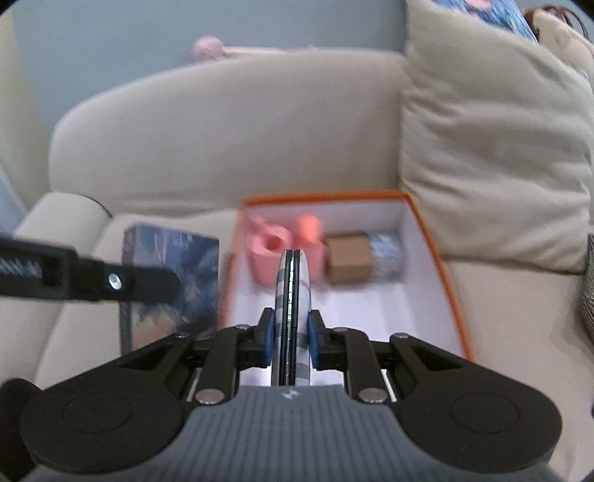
### gripper aperture needed for the brown box?
2.4 inches

### What distance is the sofa backrest from the camera at?
18.6 inches

### Distance between the brown box at pixel <349, 263> and the sofa backrest at pixel <207, 136> please
14.0 inches

